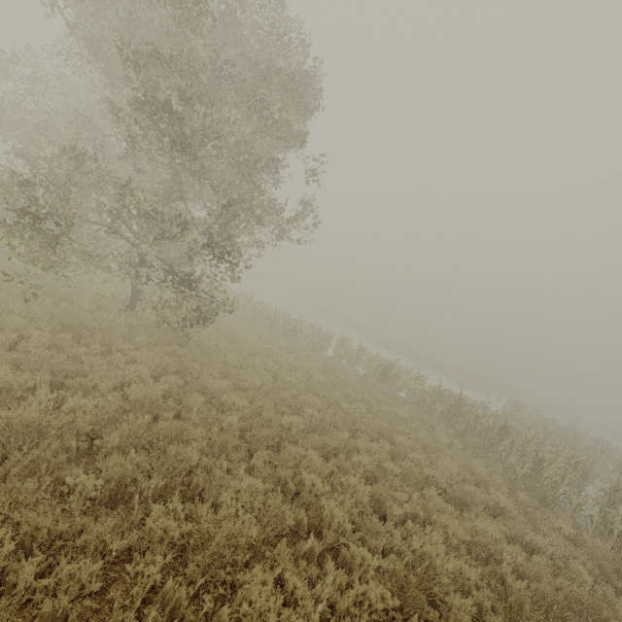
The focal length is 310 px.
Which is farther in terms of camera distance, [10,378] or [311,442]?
[311,442]

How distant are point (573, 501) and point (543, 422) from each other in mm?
15130

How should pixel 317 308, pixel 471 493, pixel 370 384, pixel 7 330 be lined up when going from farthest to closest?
pixel 317 308
pixel 370 384
pixel 471 493
pixel 7 330

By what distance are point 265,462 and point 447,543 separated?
3739mm

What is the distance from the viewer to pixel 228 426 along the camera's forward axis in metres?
6.87

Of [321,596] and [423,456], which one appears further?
[423,456]

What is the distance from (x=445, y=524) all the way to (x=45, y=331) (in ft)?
35.0

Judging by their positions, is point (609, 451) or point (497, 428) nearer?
point (497, 428)

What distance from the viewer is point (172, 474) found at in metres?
4.84

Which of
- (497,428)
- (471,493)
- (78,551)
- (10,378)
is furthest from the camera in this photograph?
(497,428)

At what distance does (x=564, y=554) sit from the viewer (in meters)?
7.23

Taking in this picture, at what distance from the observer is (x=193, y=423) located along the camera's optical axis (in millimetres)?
7000

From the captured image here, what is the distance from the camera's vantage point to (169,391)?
7.35 m

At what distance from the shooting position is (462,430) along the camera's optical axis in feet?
47.4

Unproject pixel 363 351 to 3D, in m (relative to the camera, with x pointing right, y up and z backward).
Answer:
(3.49, -2.66, -20.52)

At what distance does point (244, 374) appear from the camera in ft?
33.0

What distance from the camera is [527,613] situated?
15.0 ft

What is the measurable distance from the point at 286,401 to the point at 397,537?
4559mm

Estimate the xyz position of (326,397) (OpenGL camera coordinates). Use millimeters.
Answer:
(549, -3137, -11344)

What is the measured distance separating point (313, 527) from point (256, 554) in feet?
3.65

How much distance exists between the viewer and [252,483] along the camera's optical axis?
17.2 ft

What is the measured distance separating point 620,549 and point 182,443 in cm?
1105
